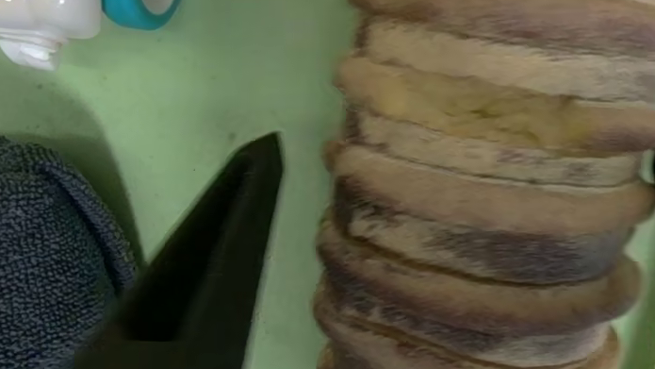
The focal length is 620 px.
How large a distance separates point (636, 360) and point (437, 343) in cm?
8.1

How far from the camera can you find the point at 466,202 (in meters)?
0.10

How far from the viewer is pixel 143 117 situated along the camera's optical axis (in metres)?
0.18

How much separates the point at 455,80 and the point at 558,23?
18 millimetres

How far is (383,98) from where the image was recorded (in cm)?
10.2

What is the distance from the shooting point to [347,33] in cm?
15.4

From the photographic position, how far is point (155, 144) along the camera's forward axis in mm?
177

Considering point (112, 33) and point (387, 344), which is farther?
point (112, 33)

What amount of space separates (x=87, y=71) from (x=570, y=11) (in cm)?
13.4

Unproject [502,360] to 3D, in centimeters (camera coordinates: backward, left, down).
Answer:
(-10.3, -3.0, 3.0)

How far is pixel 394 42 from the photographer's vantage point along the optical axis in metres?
0.10

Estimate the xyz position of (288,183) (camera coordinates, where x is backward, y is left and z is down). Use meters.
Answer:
(-0.169, 0.010, 0.000)

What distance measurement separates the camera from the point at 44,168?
15.0cm

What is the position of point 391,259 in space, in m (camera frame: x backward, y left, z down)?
(-0.106, -0.011, 0.013)

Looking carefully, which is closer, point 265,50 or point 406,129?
point 406,129

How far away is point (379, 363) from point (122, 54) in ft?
0.37

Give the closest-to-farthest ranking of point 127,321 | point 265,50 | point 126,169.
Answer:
point 127,321 → point 265,50 → point 126,169

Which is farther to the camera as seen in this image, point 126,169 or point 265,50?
point 126,169

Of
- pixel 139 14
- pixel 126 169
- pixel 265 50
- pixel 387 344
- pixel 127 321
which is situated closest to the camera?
pixel 127 321

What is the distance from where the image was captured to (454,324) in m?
0.10

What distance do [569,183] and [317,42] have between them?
8.1cm

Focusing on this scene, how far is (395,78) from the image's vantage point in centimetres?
10.2

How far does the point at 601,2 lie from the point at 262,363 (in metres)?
0.14
